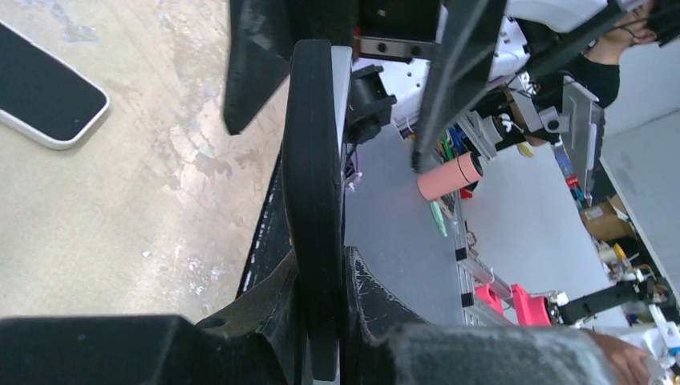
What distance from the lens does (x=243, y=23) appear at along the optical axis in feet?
0.531

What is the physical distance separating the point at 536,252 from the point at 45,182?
8.825ft

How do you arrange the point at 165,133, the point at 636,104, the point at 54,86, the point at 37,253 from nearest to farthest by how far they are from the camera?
the point at 37,253 < the point at 54,86 < the point at 165,133 < the point at 636,104

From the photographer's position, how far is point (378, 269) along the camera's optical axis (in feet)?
1.820

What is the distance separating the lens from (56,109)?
281 millimetres

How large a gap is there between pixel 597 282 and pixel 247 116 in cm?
262.3

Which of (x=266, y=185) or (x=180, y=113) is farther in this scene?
(x=266, y=185)

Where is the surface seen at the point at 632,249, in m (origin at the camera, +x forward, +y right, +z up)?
(2.417, 2.039, -0.383)

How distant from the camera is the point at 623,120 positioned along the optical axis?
9.437 feet

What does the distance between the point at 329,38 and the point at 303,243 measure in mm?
152

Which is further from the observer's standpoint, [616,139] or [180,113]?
[616,139]

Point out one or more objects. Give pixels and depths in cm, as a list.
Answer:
- phone (44, 89): 28.0 cm

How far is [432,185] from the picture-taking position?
0.788m

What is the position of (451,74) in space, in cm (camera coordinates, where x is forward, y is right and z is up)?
(14.1, 4.4, 5.0)

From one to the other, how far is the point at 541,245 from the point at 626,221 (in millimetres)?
668

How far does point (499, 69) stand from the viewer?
0.452 m

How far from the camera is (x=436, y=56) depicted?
5.38 inches

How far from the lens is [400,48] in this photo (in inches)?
7.76
